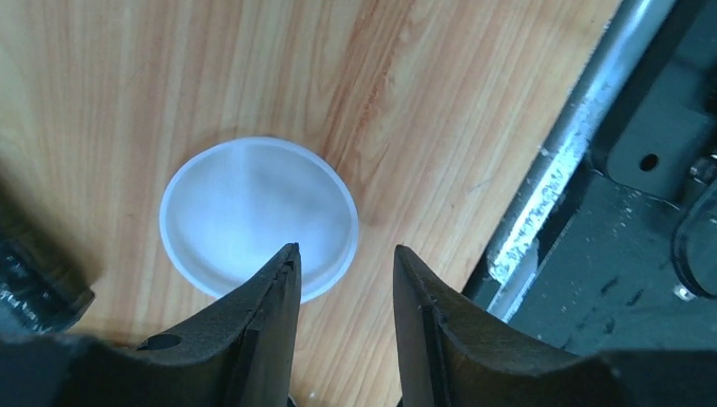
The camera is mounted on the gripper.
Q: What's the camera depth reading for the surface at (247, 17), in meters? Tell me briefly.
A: 0.127m or so.
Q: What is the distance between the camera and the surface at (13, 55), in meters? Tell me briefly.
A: Approximately 0.127m.
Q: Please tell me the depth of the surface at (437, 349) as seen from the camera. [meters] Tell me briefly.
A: About 0.076m.
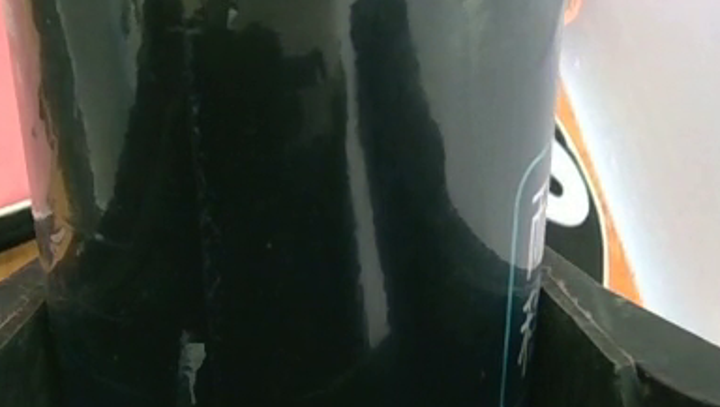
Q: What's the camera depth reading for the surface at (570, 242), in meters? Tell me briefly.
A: 0.568m or so.
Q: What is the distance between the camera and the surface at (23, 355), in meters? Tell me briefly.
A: Approximately 0.100m.
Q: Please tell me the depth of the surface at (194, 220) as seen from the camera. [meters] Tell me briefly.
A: About 0.076m.
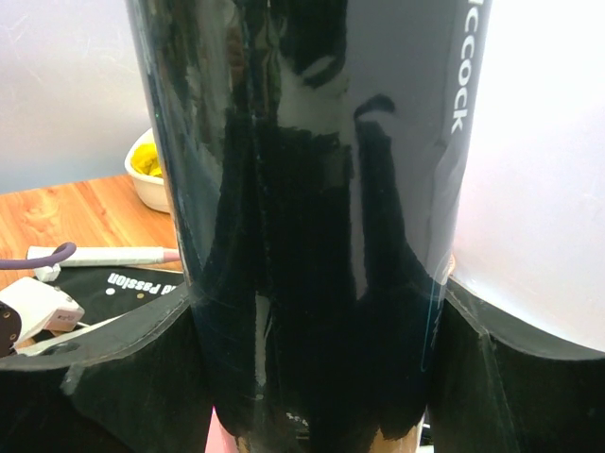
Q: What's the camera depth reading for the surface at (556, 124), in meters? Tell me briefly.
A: 0.569m or so.
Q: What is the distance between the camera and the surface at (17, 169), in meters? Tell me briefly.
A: Approximately 0.737m.
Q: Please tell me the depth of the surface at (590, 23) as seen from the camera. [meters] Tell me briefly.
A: About 0.512m.
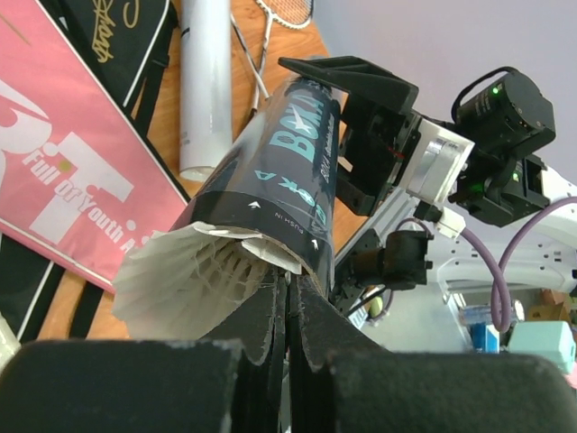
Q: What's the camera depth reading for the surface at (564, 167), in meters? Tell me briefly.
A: 0.715m or so.
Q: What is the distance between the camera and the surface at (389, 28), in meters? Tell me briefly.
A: Approximately 0.777m.
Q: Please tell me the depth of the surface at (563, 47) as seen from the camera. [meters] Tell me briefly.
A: About 0.636m.
